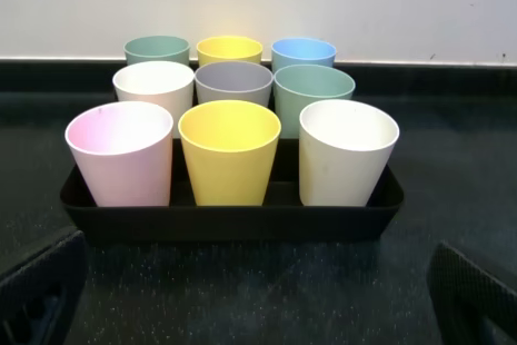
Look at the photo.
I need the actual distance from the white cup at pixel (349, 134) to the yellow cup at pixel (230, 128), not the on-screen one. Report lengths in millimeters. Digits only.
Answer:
97
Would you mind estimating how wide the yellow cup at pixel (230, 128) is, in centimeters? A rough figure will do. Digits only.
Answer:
6
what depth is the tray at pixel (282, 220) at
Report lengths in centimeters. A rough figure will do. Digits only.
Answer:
26
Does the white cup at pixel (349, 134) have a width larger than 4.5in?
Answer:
no
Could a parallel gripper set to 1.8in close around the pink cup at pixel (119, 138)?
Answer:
no
